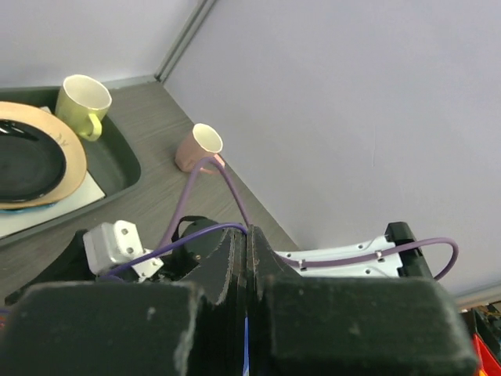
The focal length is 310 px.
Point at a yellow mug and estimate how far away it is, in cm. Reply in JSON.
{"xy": [84, 99], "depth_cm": 58.2}
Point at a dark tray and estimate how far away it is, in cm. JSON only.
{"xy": [113, 166], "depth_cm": 64.1}
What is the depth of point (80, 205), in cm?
51.8
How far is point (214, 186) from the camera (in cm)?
82.1
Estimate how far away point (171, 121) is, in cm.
84.4
